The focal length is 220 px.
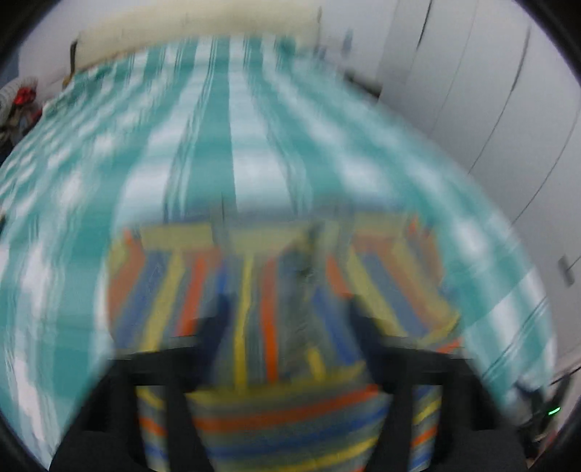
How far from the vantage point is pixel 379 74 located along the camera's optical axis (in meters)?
1.338

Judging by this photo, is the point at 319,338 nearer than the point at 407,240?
Yes

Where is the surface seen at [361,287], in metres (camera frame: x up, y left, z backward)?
(-0.049, -0.075, -0.218)

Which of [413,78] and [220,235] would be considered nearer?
[220,235]

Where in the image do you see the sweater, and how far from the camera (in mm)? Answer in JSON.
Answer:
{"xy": [268, 326], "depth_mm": 184}

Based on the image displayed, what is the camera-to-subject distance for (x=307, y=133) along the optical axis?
42.4 cm

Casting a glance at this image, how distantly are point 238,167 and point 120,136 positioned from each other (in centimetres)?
32.6

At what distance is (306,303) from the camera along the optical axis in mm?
201

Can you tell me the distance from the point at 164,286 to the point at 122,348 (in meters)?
0.075

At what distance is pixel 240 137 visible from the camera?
1.226 feet

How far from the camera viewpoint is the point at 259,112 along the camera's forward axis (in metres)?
0.474

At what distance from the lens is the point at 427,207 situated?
0.322m

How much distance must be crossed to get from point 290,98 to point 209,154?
16.61 inches

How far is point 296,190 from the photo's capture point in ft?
0.954

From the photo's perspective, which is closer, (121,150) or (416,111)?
(121,150)

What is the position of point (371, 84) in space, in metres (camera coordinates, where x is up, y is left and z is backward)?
(1.040, -0.562, -1.159)

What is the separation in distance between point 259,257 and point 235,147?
8.63 inches

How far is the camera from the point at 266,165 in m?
0.322
